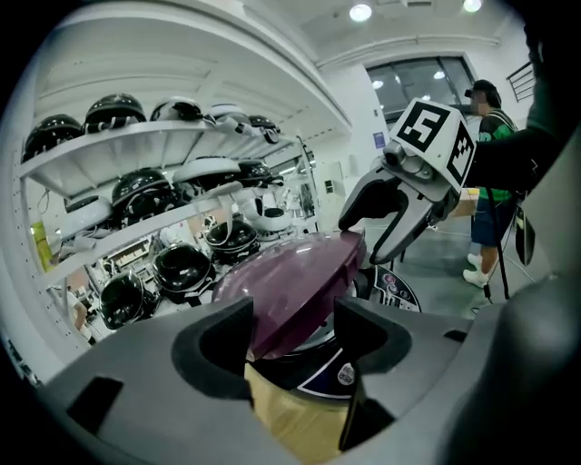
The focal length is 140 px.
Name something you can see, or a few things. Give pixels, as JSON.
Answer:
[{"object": "lid", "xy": [291, 282]}]

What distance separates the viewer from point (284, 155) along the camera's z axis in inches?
185.73

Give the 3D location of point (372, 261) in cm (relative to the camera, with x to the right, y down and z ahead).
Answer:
(9.3, 3.6, 14.6)

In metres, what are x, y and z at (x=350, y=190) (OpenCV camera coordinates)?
(1.790, -1.244, 4.007)

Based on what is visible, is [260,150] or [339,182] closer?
[260,150]

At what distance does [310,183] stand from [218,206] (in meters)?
1.039

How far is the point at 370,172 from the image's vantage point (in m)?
0.185

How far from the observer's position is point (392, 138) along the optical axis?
13.1 cm

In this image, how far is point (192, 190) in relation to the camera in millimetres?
575

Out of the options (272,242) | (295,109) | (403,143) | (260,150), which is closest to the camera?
(403,143)

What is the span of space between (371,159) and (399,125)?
4.427 m

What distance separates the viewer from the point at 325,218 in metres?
4.443

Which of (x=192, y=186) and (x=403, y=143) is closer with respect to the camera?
(x=403, y=143)

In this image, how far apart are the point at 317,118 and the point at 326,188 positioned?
2.019 m

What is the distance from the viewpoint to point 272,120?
2366 millimetres

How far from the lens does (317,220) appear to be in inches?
58.88

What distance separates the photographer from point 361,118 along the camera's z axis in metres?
3.093

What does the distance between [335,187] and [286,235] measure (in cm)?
345.0
